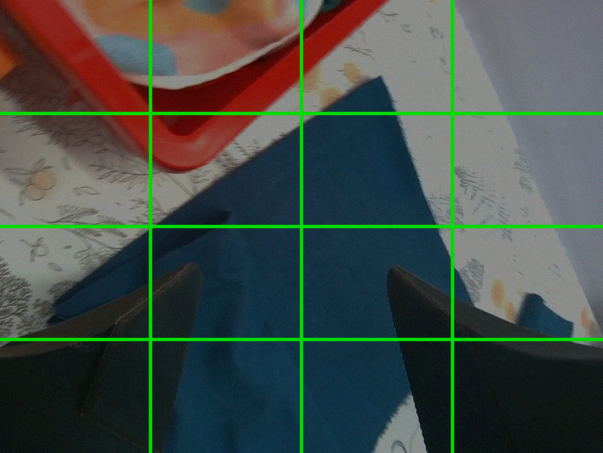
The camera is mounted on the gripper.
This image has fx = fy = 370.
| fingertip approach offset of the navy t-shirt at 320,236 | 4 inches. |
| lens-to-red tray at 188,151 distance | 6 inches. |
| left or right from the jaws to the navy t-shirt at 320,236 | Right. |
